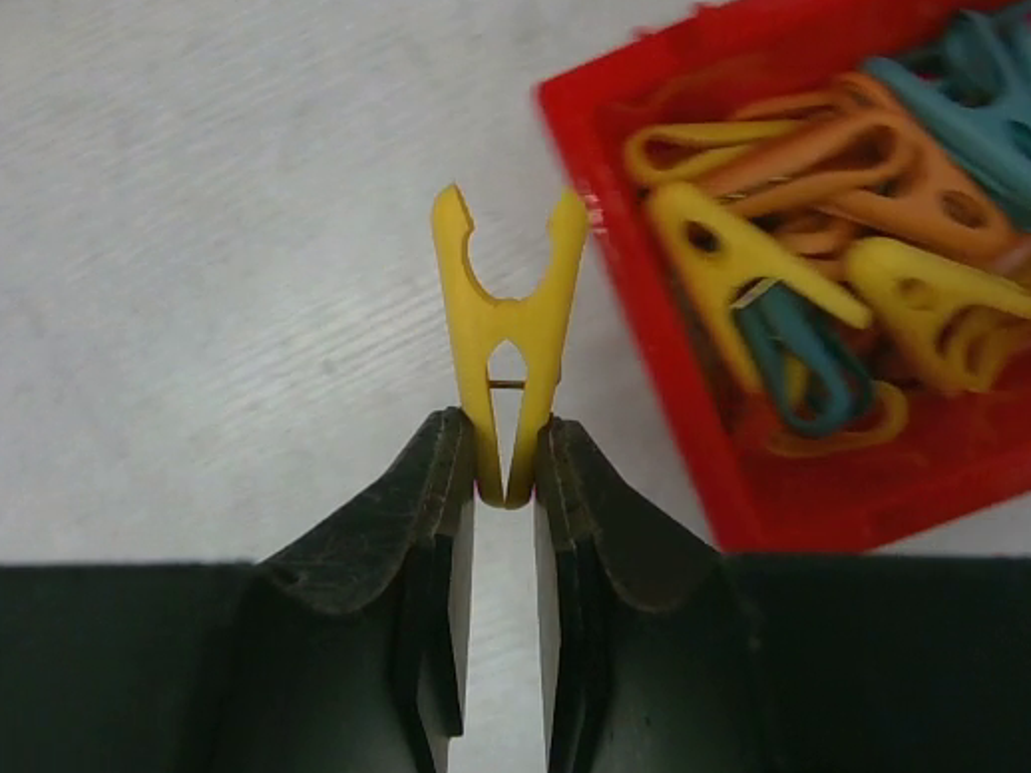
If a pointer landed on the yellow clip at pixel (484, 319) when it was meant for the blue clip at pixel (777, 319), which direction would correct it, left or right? right
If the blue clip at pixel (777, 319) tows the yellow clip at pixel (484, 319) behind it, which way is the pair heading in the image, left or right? right
